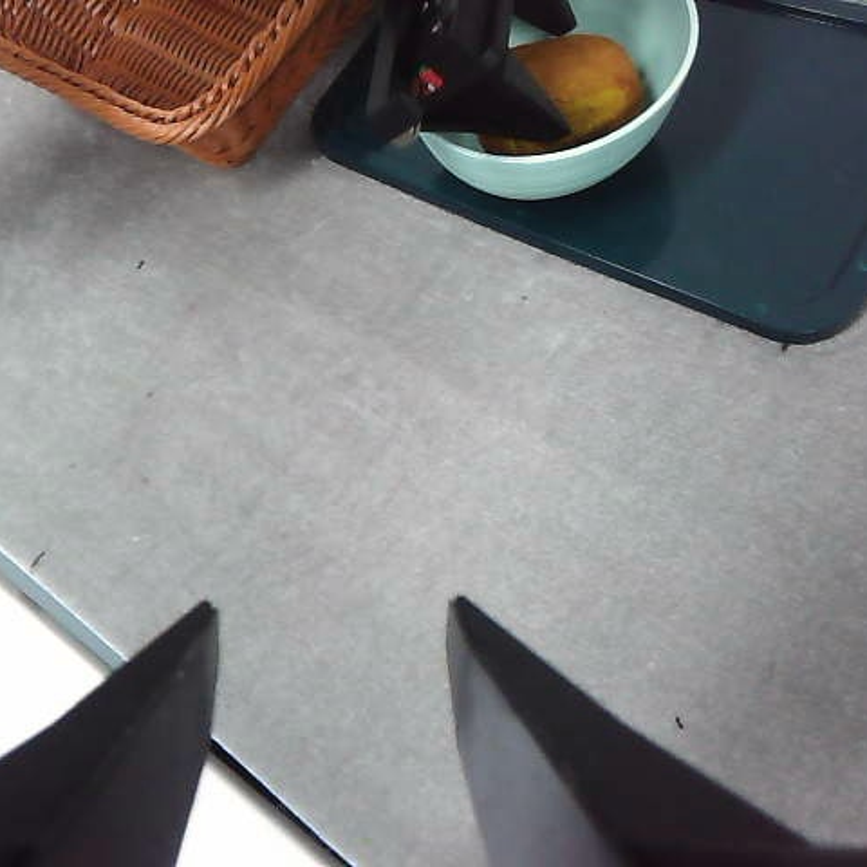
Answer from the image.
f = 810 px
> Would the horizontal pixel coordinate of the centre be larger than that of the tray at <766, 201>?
no
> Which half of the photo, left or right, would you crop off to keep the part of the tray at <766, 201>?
left
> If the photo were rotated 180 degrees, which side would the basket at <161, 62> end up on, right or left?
right
